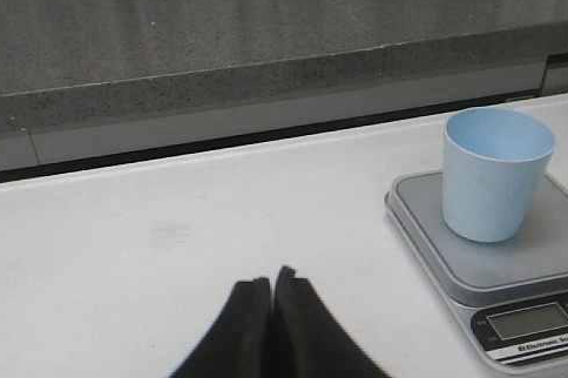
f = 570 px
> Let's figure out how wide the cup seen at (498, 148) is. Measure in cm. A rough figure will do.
7 centimetres
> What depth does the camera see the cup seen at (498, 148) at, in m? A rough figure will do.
0.45 metres
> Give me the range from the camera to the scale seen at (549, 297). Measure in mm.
417 millimetres
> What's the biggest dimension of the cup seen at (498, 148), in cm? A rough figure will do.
10 centimetres
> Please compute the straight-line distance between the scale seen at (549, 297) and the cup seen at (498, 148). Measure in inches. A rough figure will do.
5 inches
